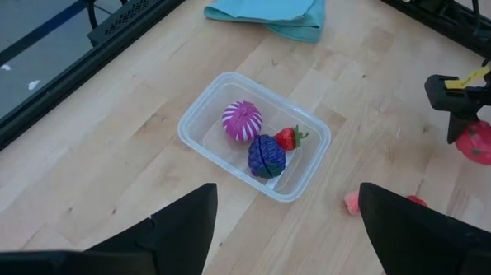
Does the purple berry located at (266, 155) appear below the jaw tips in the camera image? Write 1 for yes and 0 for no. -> 0.
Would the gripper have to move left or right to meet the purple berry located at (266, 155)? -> Left, that's it.
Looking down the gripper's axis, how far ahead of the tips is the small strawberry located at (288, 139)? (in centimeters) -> 24.8 centimeters in the pointing direction.
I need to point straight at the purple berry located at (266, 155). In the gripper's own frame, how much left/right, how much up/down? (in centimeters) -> To line the gripper up with the purple berry located at (266, 155) in its own frame, it should move 1.1 centimeters to the left and 6.4 centimeters down.
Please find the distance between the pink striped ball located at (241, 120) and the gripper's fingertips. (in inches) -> The pink striped ball located at (241, 120) is 9.8 inches away.
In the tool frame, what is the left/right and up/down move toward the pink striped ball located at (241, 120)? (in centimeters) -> Aligning the claw with the pink striped ball located at (241, 120) in the gripper's own frame takes 4.3 centimeters to the left and 2.7 centimeters down.
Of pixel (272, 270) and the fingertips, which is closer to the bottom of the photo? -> Pixel (272, 270) is nearer the bottom of the photo than the fingertips.
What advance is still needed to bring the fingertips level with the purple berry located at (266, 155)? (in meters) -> About 0.216 meters along the axis.
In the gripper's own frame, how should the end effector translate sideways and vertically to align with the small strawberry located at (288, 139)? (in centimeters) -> The alignment correction needed for the small strawberry located at (288, 139) in gripper coordinates is 1.9 centimeters to the right and 5.4 centimeters down.
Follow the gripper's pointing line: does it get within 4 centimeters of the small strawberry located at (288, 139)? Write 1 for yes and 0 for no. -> 0
